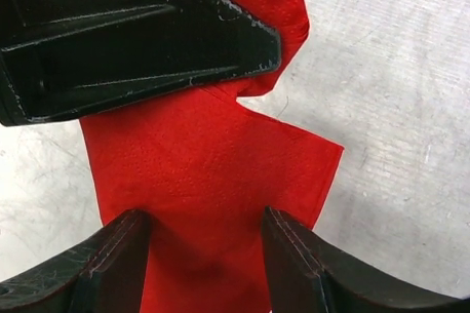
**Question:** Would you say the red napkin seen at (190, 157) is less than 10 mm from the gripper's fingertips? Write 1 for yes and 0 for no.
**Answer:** 0

